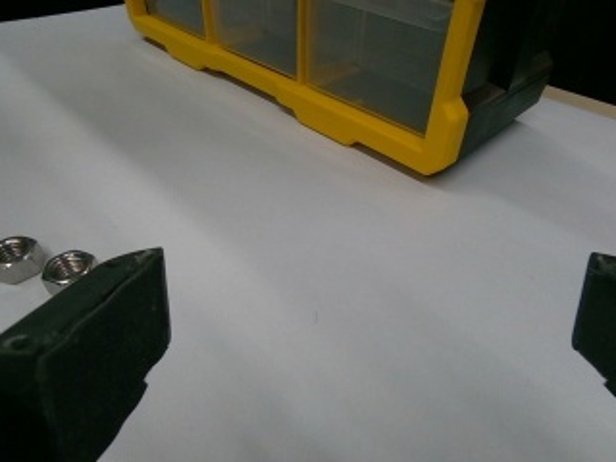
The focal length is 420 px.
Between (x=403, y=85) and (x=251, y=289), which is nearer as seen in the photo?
(x=251, y=289)

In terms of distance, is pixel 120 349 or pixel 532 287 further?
pixel 532 287

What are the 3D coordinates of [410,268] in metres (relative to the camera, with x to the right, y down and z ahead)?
(0.054, 0.019, 0.215)

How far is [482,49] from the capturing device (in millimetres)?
231

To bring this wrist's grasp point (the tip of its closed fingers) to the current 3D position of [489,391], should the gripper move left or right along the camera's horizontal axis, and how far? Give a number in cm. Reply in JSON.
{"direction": "right", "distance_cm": 5.9}

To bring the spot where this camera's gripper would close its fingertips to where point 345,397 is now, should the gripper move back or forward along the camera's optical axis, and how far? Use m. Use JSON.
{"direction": "forward", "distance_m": 0.051}

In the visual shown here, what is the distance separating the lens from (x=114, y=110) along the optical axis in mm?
342

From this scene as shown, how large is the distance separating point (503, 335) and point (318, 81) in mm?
218

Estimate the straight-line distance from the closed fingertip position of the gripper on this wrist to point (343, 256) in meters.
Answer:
0.109

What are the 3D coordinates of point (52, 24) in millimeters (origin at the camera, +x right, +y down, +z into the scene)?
(-300, -245, 506)

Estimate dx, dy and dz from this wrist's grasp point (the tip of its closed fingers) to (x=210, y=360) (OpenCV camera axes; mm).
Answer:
(-54, 47, 63)

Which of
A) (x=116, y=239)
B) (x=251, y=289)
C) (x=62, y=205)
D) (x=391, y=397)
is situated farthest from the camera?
(x=62, y=205)

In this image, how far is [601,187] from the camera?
26.9 centimetres

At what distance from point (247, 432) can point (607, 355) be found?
122 mm

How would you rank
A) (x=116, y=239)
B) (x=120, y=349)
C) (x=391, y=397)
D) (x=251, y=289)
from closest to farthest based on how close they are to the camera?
(x=120, y=349), (x=391, y=397), (x=251, y=289), (x=116, y=239)

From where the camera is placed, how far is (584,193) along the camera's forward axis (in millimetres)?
264

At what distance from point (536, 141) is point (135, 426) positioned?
0.319 m

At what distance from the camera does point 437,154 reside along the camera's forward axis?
247 millimetres

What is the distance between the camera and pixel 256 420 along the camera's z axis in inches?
6.15

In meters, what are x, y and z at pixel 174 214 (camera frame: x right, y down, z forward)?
(-0.077, -0.009, 0.246)

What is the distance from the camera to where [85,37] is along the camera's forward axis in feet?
1.557

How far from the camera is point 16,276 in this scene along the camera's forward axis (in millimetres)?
204

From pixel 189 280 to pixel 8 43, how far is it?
1.379 feet

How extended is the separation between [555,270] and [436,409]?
0.109 meters

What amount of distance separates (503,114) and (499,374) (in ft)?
0.611

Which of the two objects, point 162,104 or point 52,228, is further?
point 162,104

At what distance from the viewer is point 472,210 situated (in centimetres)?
25.0
